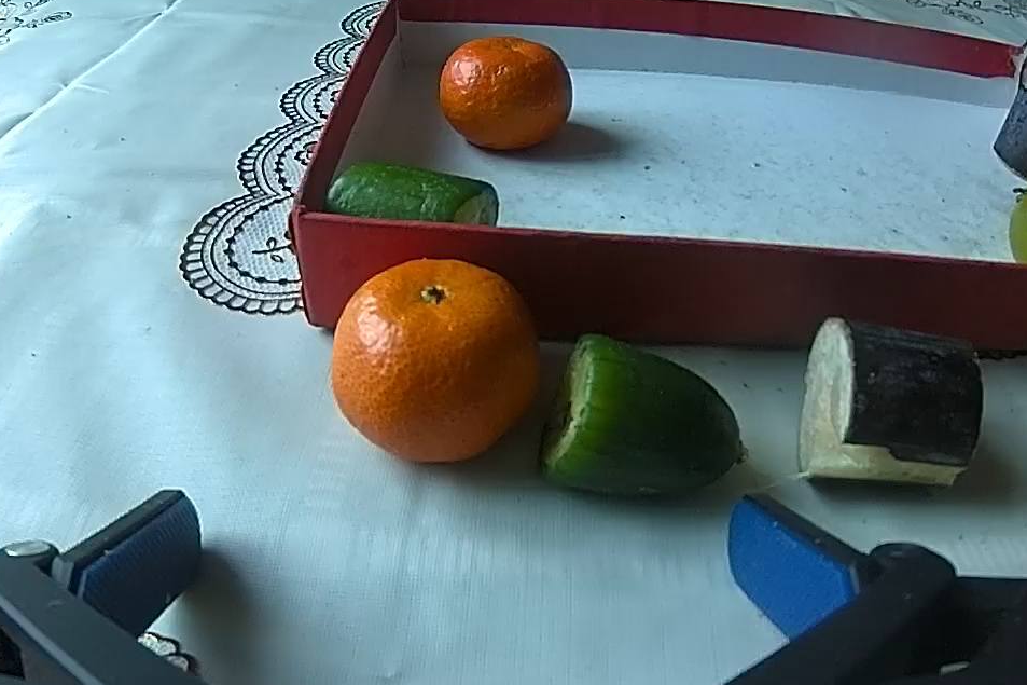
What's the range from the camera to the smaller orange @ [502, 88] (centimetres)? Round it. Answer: 25 cm
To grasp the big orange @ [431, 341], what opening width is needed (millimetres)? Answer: 40 mm
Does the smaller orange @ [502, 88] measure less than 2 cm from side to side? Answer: no
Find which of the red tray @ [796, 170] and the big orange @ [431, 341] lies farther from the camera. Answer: the red tray
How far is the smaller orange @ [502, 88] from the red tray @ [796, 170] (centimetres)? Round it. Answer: 11 cm
